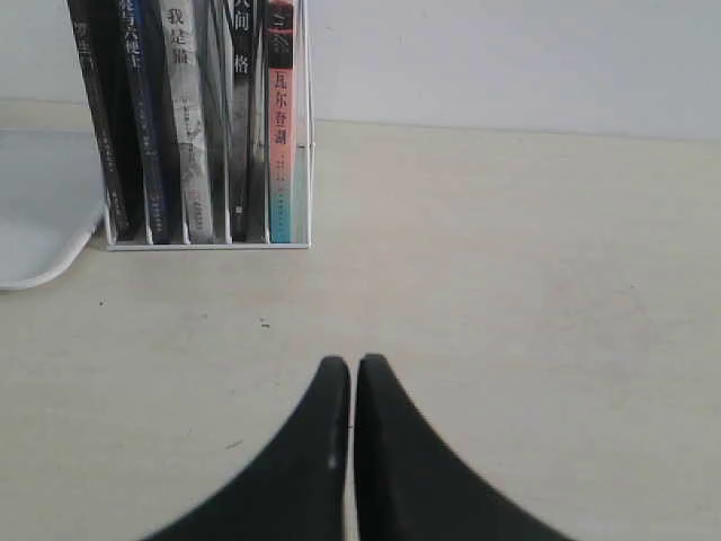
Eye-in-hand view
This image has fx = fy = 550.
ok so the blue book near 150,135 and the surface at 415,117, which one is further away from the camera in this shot the surface at 415,117
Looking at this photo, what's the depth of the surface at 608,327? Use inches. 15.3 in
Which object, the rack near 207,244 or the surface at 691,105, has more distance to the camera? the surface at 691,105
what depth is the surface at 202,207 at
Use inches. 17.2 in
